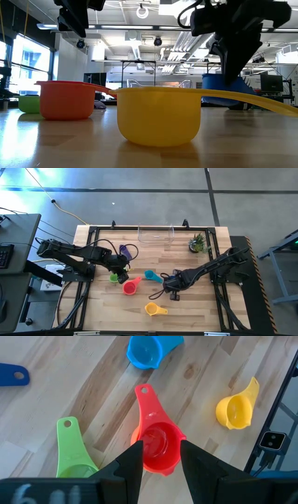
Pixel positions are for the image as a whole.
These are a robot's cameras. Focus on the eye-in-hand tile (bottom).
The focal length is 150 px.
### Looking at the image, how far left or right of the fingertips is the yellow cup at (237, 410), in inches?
With respect to the gripper tips, the lateral displacement of the yellow cup at (237, 410) is 7.3 in right.

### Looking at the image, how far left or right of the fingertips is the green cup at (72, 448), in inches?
With respect to the gripper tips, the lateral displacement of the green cup at (72, 448) is 4.9 in left.

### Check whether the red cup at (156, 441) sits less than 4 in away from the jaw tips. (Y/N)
N

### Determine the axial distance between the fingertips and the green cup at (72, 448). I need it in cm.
To be level with the green cup at (72, 448), the gripper must still advance 9.5 cm.

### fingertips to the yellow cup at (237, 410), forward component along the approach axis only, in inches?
In the pointing direction, the distance still to close between the jaws and the yellow cup at (237, 410) is 9.1 in.

